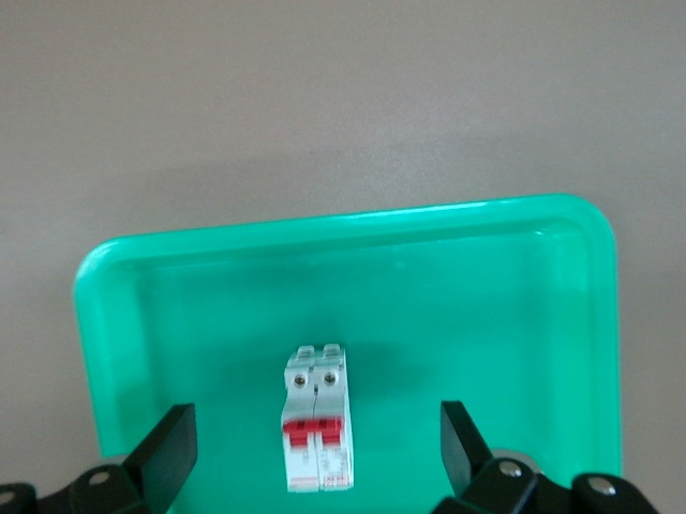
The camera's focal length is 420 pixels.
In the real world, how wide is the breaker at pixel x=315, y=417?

3.7 centimeters

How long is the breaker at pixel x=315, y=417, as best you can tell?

8.6 centimeters

